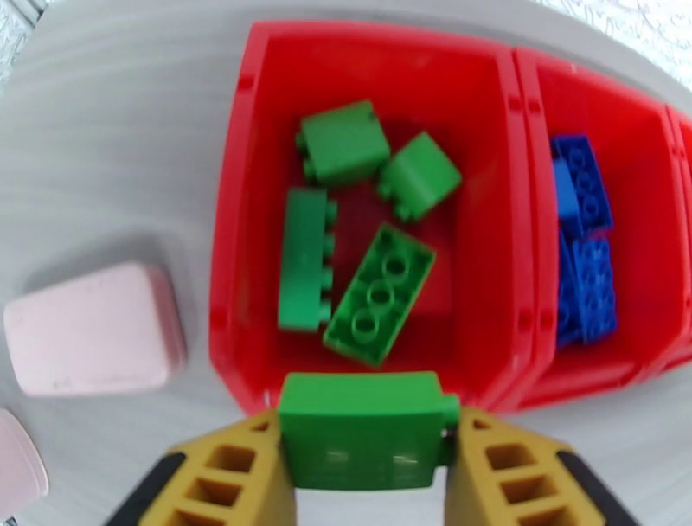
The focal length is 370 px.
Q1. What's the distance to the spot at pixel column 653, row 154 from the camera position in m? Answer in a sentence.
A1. The depth is 0.158 metres.

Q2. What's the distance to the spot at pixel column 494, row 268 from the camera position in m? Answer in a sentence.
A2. The depth is 0.146 metres.

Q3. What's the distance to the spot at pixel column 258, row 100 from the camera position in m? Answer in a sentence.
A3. The depth is 0.129 metres.

